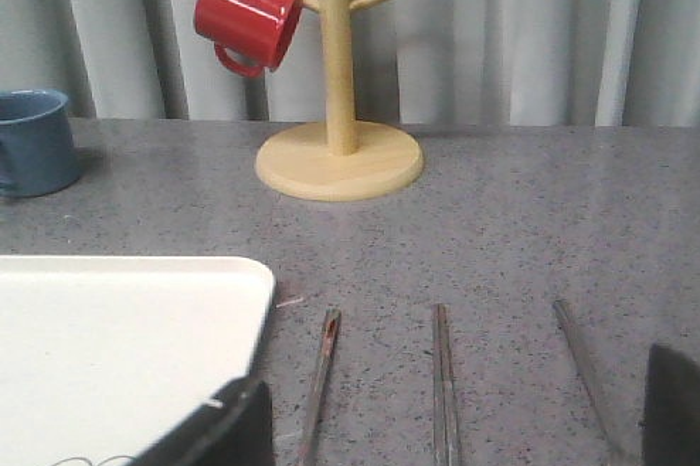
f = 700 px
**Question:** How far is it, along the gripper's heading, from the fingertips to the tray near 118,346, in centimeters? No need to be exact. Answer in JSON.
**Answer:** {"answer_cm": 26}

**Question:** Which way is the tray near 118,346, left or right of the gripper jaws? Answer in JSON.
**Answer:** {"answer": "left"}

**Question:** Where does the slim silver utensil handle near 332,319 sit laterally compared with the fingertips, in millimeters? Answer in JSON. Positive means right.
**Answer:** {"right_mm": -78}

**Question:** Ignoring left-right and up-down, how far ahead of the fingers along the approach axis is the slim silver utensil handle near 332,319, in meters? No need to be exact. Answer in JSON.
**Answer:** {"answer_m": 0.29}

